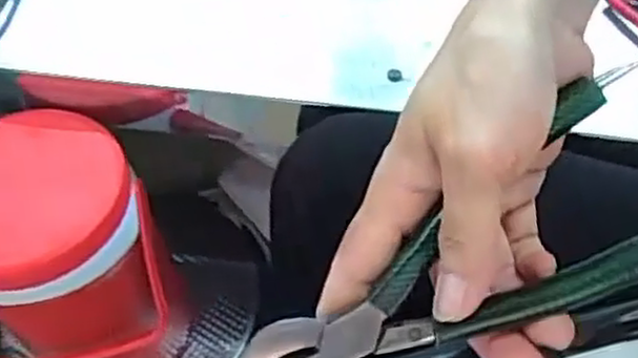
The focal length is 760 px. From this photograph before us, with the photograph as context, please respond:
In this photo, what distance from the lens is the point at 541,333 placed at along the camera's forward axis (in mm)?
270

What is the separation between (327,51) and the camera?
802 millimetres

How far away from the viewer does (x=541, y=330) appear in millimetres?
270

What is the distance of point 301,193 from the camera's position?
1.772 ft

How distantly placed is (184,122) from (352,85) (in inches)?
9.98

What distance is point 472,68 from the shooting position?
24.6cm

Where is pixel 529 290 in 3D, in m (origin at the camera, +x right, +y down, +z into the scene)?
(0.077, 0.040, 0.270)

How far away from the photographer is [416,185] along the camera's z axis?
0.266 m

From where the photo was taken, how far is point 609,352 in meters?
0.296

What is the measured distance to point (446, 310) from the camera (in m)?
0.258

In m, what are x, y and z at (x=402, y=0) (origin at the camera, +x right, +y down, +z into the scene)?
(0.086, -0.182, 0.759)

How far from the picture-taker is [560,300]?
268mm

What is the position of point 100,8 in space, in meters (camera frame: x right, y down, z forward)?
(-0.204, -0.162, 0.739)
